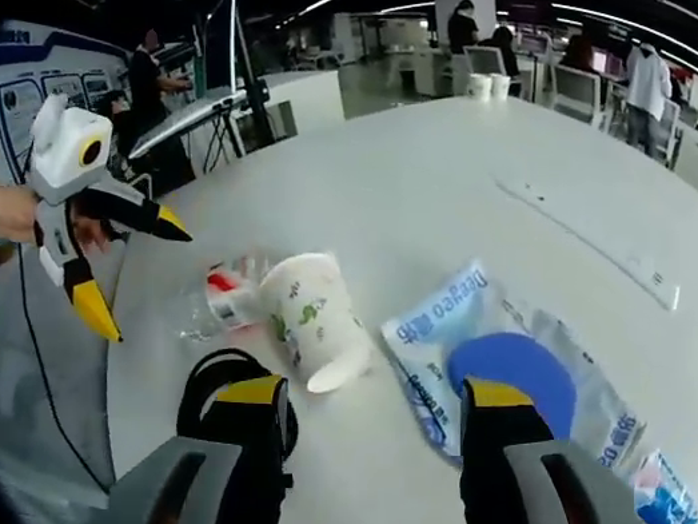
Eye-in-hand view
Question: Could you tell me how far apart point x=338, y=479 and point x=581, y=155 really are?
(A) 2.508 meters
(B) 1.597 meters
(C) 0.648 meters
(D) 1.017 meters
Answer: C

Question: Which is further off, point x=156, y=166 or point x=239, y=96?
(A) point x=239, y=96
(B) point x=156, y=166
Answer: B

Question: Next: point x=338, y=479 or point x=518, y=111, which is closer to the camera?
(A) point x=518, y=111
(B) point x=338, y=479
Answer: B

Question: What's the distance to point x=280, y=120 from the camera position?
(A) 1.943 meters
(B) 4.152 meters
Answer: A

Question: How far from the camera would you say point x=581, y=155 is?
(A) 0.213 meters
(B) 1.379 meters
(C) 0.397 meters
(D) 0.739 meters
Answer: C

